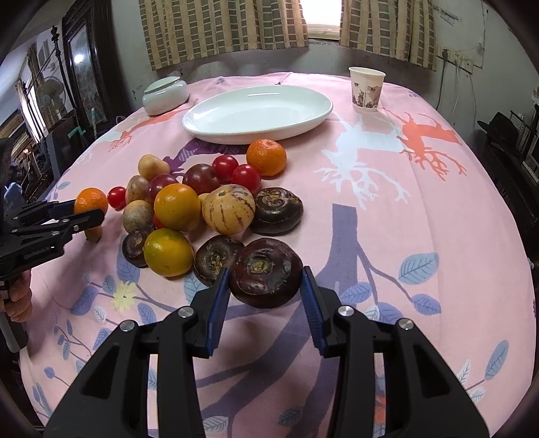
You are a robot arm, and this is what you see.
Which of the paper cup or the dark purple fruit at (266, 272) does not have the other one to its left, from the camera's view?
the dark purple fruit

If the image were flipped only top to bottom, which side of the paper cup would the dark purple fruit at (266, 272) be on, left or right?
left

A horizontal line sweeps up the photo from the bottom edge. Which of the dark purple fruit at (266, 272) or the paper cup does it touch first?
the dark purple fruit

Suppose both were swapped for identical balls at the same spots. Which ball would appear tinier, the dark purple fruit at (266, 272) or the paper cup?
the paper cup

